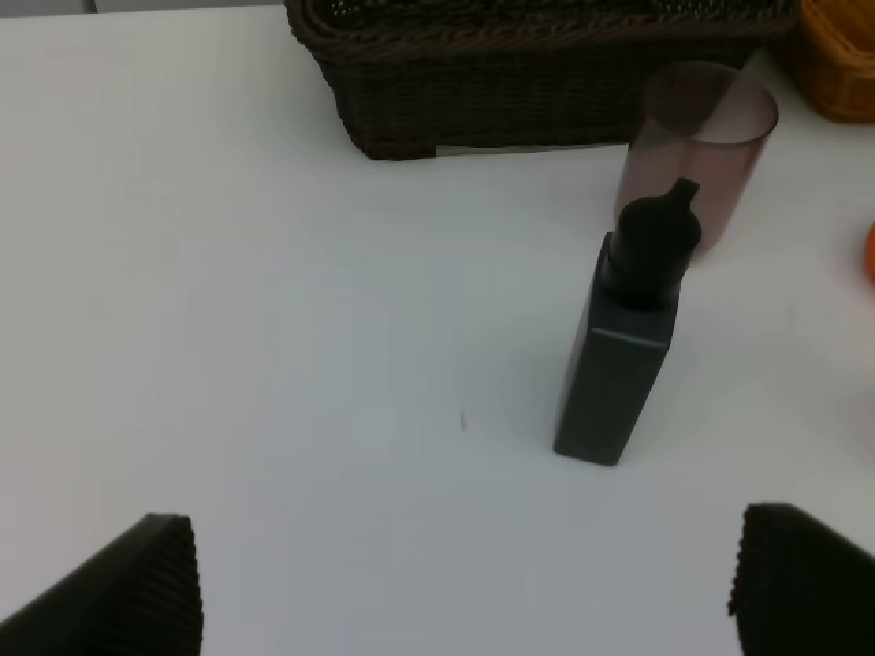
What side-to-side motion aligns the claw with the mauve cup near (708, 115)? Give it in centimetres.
right: 14.5 centimetres
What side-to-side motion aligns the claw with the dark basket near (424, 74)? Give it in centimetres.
left: 1.3 centimetres
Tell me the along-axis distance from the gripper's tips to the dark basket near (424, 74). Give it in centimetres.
roughly 38.5 centimetres
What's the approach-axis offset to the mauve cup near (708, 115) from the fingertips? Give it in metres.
roughly 0.370 metres
